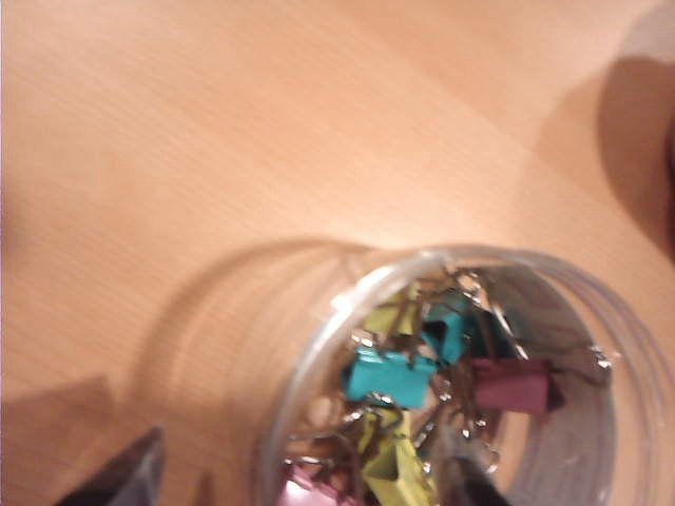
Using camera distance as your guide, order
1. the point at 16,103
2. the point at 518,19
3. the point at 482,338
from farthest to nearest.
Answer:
the point at 518,19, the point at 482,338, the point at 16,103

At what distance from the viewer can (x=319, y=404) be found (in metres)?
0.145

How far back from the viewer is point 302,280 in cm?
15.0

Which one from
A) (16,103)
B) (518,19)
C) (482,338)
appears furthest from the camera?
(518,19)

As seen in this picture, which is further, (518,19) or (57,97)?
(518,19)

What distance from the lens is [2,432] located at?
0.411 ft

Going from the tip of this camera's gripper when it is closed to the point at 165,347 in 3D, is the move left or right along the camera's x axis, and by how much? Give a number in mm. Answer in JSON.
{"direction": "left", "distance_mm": 43}

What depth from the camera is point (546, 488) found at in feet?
0.535

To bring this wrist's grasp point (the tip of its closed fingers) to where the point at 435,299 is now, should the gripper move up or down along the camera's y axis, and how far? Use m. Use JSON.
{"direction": "up", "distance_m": 0.024}

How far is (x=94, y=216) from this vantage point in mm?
133

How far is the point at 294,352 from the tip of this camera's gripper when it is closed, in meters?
0.055

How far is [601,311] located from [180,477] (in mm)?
157

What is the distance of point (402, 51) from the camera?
16.3 centimetres

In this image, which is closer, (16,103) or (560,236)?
(16,103)

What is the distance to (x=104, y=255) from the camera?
134 mm

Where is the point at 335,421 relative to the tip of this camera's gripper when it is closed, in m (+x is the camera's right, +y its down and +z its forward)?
(0.006, 0.013, 0.052)

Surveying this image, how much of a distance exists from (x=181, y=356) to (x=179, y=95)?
7.6 cm

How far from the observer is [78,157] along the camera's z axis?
132mm

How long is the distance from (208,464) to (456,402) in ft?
0.258

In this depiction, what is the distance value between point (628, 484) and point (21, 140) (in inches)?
9.37

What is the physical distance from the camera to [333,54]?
0.155 m

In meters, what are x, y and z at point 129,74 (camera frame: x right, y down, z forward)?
(-0.062, -0.051, 0.136)

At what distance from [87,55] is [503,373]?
15.2 cm

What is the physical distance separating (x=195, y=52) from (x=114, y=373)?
95 mm

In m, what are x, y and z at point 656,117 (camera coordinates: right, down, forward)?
(0.127, -0.056, 0.197)

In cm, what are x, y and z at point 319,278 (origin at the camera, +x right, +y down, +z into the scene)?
(-0.9, 0.8, 15.2)

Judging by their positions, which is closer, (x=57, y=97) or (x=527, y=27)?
(x=57, y=97)
